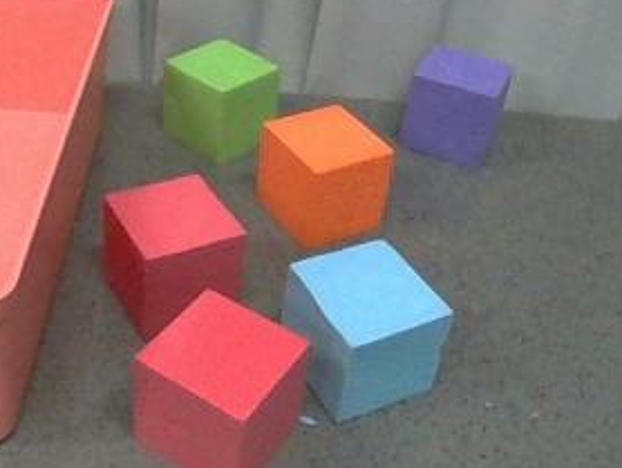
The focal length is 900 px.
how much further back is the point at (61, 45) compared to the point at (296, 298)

~6.6 inches

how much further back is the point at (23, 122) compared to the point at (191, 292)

~6.5 inches

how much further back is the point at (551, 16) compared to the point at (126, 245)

~9.2 inches

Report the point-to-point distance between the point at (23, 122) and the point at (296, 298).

~11.7 inches

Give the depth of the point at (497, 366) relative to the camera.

~20.1 inches

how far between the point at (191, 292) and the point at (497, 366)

~6.8 inches

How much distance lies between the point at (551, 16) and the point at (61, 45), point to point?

~14.7 inches

